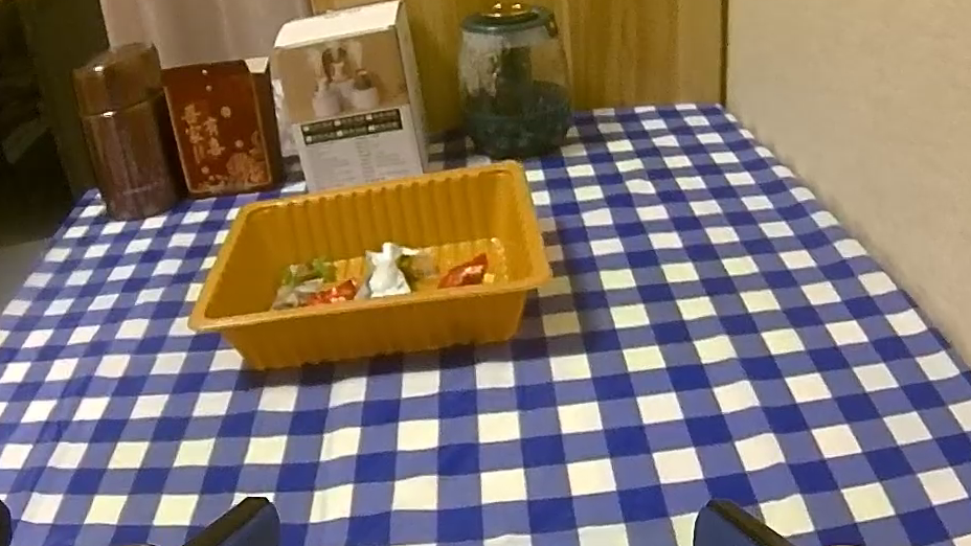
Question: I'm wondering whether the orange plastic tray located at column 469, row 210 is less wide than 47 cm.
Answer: yes

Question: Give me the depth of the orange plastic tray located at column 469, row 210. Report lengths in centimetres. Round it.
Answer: 73

